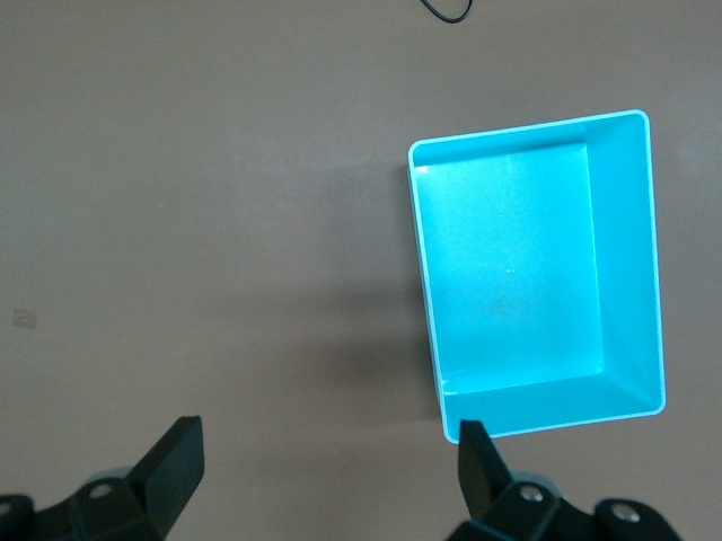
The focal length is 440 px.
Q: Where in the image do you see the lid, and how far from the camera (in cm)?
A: Not in frame.
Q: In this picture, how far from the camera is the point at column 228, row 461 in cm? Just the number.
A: 57
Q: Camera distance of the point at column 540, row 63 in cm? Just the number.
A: 52
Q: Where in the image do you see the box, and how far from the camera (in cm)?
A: column 513, row 283, 55cm
